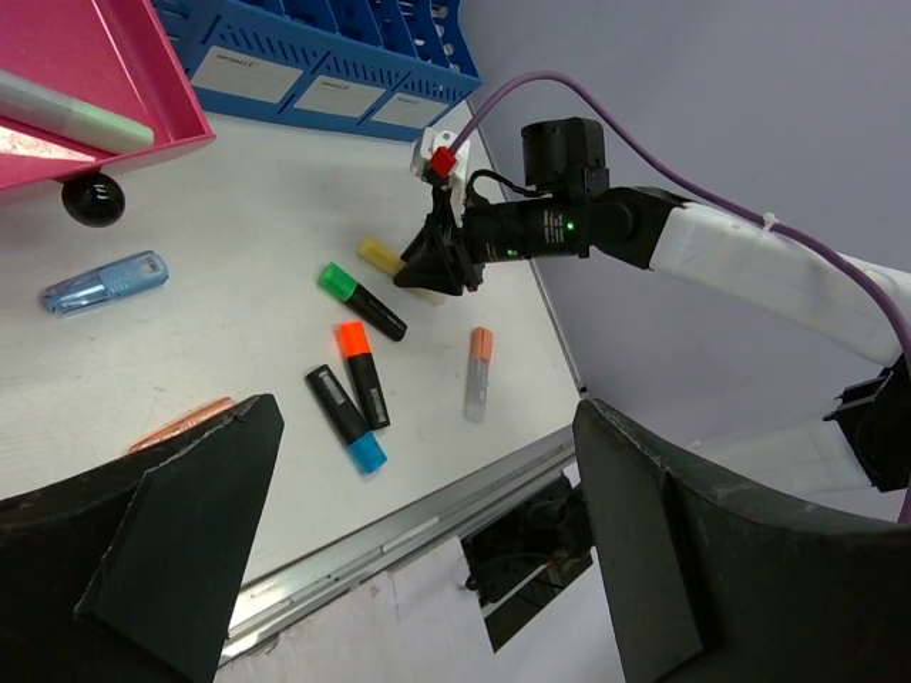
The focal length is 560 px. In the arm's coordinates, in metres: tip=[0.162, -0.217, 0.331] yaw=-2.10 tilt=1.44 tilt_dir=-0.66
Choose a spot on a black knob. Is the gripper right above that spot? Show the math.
Black knob: at (93, 198)
Spot straight below the gripper: (86, 545)
Error right in the image ≈ -0.075 m
Error up in the image ≈ 0.159 m
Image right, in the arm's axes = (cos(yaw), sin(yaw)) = (cos(-2.10), sin(-2.10)) = (-0.505, -0.863)
Image up, in the arm's axes = (-sin(yaw), cos(yaw)) = (0.863, -0.505)
Move = error right * image right + error up * image up = -0.075 * (-0.505, -0.863) + 0.159 * (0.863, -0.505) = (0.175, -0.016) m
New position = tip + move = (0.162, -0.217) + (0.175, -0.016) = (0.337, -0.233) m
Distance to move = sqrt(0.175^2 + (-0.016)^2) = 0.176 m
Lined up (within 0.02 m)? 0.176 >= 0.02, so no
